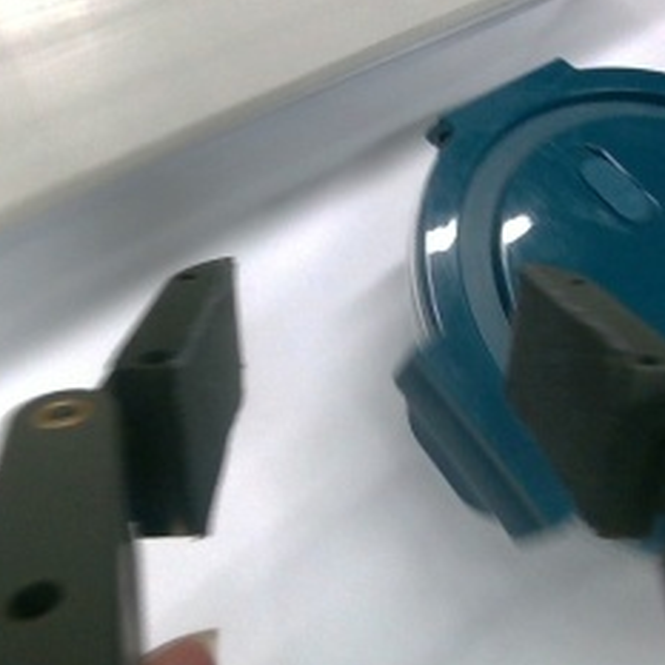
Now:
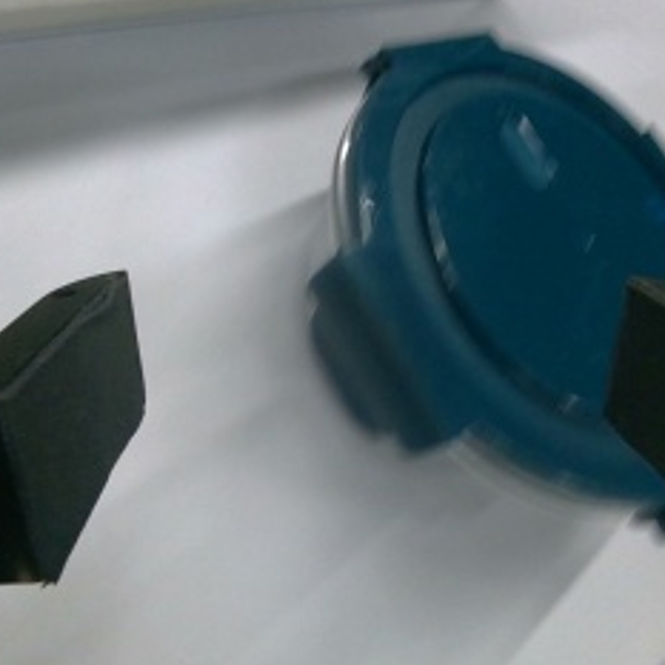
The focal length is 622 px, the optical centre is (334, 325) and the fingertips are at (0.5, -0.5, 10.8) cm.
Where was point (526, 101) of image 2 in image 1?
[615, 123]
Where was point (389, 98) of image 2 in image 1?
[454, 167]
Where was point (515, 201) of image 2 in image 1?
[610, 244]
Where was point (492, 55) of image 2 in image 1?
[565, 85]
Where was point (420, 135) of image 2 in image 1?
[492, 199]
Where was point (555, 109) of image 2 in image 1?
[654, 120]
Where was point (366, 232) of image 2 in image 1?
[440, 322]
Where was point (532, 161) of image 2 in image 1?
[628, 192]
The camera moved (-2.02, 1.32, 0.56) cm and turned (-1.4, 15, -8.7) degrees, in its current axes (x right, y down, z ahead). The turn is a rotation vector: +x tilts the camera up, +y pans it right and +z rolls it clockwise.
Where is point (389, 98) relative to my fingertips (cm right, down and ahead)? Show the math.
Same point in image 1: (454, 167)
Lens distortion: small
With the camera's turn undone = (454, 167) rotated by (1.4, -15, 8.7) degrees = (314, 162)
Parallax in x = 314 - 389 = -75 px
Pixels from centre = 314 - 334 = -20 px
Depth = (focal length × move right - pixels from centre × move ahead) / parallax = (622 × (-2.02) - (-20) × 0.56) / (-75) = (-1256.44 - (-11.2)) / (-75) = -1245.24 / (-75) = 16.6 cm
Right of the camera = (x - centre x) × depth / focal length = (389 - 334) × 16.6 / 622 = 1.5 cm
Down from the camera = (y - centre y) × depth / focal length = (98 - 325) × 16.6 / 622 = -6.1 cm
Offset = (right, down, depth) - fingertips = (1.5, -6.1, 16.6) - (0.5, -0.5, 10.8) = (1.0, -5.6, 5.8) cm
Is that point where the fingertips would close? no
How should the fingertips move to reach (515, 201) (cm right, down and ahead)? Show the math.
Same point in image 1: (610, 244)
Lens distortion: small
With the camera's turn undone = (610, 244) rotated by (1.4, -15, 8.7) degrees = (442, 263)
Parallax in x = 442 - 515 = -73 px
Pixels from centre = 442 - 334 = 108 px
Depth = (focal length × move right - pixels from centre × move ahead) / parallax = (622 × (-2.02) - 108 × 0.56) / (-73) = (-1256.44 - 60.48) / (-73) = -1316.92 / (-73) = 18.0 cm
Right of the camera = (x - centre x) × depth / focal length = (515 - 334) × 18.0 / 622 = 5.2 cm
Down from the camera = (y - centre y) × depth / focal length = (201 - 325) × 18.0 / 622 = -3.6 cm
Offset = (right, down, depth) - fingertips = (5.2, -3.6, 18.0) - (0.5, -0.5, 10.8) = (4.7, -3.1, 7.2) cm
Is that point where the fingertips would close? no
